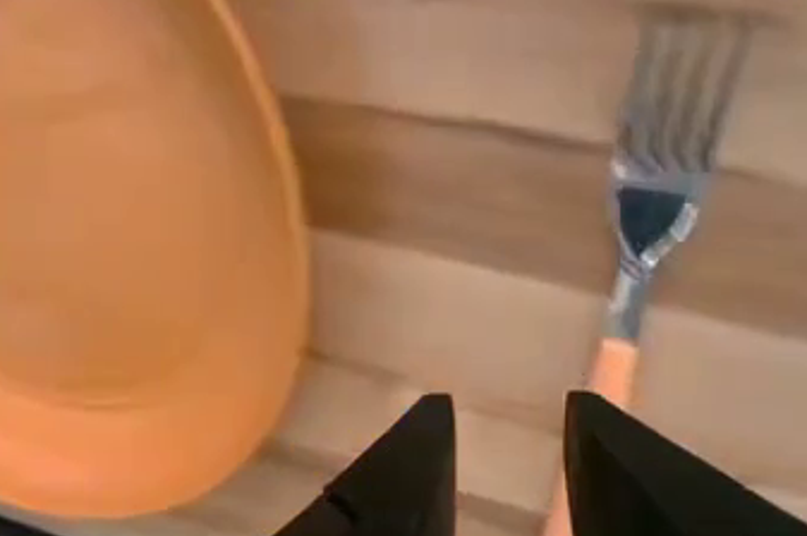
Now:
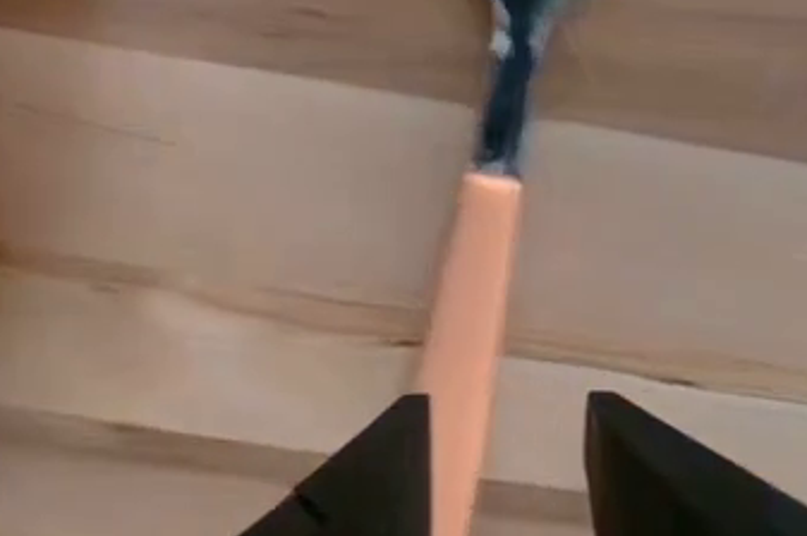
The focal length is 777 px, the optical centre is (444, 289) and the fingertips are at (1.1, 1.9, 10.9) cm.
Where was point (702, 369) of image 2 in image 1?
[768, 475]
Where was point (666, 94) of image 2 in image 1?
[733, 298]
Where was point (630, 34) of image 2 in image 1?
[710, 264]
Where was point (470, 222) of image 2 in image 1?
[604, 363]
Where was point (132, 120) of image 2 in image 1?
[403, 288]
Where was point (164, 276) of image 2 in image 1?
[408, 378]
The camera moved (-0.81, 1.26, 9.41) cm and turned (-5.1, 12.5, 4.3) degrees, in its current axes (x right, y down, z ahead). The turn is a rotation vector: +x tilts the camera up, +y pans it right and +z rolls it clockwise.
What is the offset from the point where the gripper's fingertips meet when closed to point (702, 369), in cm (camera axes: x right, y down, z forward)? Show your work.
Same point in image 1: (768, 475)
Lens distortion: small
Without the rotation = (768, 475) rotated by (5.1, -12.5, -4.3) degrees = (589, 377)
Shift in x = 589 - 702 = -113 px
Pixels from centre = 589 - 444 = 145 px
Depth = (focal length * move right - pixels from centre * move ahead) / shift = (777 * (-0.81) - 145 * 9.41) / (-113) = (-629.37 - 1364.45) / (-113) = -1993.82 / (-113) = 17.6 cm
Right of the camera = (x - centre x) * depth / focal length = (702 - 444) * 17.6 / 777 = 5.8 cm
Down from the camera = (y - centre y) * depth / focal length = (369 - 289) * 17.6 / 777 = 1.8 cm
Offset = (right, down, depth) - fingertips = (5.8, 1.8, 17.6) - (1.1, 1.9, 10.9) = (4.7, -0.1, 6.7) cm
Between the fingers? no
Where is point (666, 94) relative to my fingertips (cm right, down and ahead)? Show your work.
Same point in image 1: (733, 298)
Lens distortion: small
Without the rotation = (733, 298) rotated by (5.1, -12.5, -4.3) degrees = (550, 215)
Shift in y = 215 - 94 = 121 px
Pixels from centre = 215 - 289 = -74 px
Depth = (focal length * move down - pixels from centre * move ahead) / shift = (777 * 1.26 - (-74) * 9.41) / 121 = (979.02 - (-696.34)) / 121 = 1675.36 / 121 = 13.8 cm
Right of the camera = (x - centre x) * depth / focal length = (666 - 444) * 13.8 / 777 = 3.9 cm
Down from the camera = (y - centre y) * depth / focal length = (94 - 289) * 13.8 / 777 = -3.5 cm
Offset = (right, down, depth) - fingertips = (3.9, -3.5, 13.8) - (1.1, 1.9, 10.9) = (2.8, -5.4, 2.9) cm
Between the fingers? no
